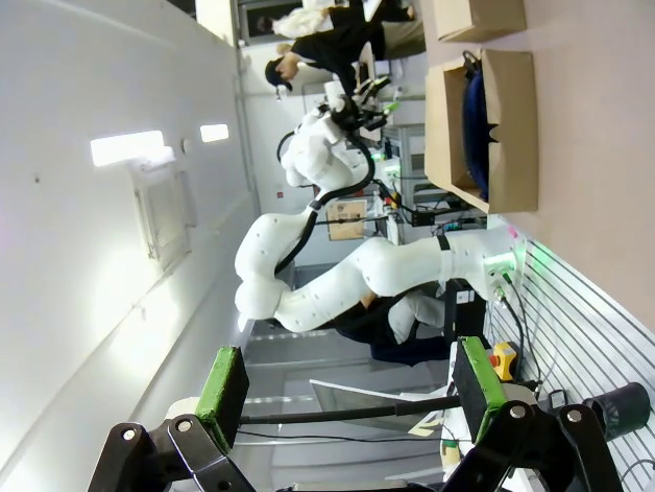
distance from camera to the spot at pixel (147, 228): 2565 mm
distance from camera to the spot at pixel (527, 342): 830 mm
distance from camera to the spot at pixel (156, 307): 2665 mm
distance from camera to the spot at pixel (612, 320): 505 mm
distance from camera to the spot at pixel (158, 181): 2792 mm
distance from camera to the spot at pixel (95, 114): 2033 mm
